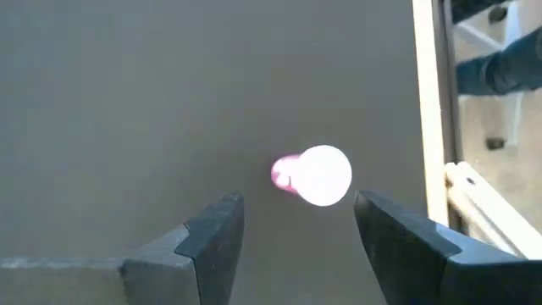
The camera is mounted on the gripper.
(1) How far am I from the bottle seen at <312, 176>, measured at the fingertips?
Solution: 0.7 in
